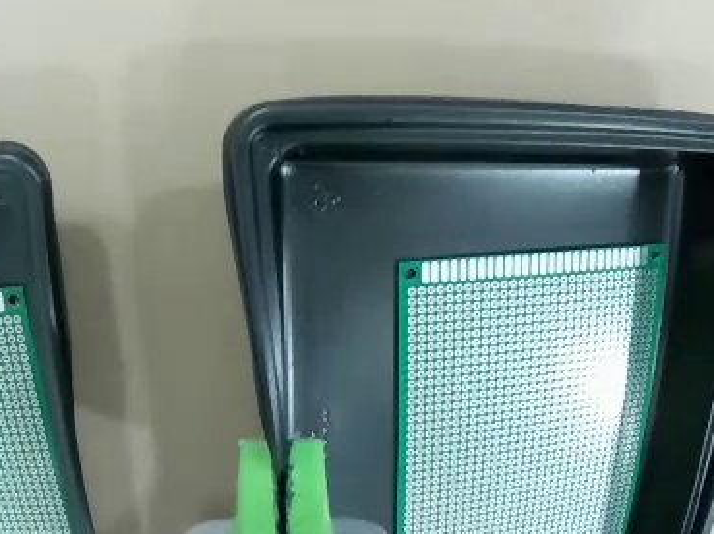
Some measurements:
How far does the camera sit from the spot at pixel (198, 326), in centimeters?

17.0 centimeters or so.

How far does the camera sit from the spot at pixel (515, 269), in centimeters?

16.6 centimeters or so.

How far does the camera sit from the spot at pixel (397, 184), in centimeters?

15.6 centimeters or so.

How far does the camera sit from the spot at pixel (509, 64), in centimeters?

16.9 centimeters or so.

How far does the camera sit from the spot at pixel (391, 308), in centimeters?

16.3 centimeters or so.

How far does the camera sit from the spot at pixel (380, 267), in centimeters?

16.0 centimeters or so.

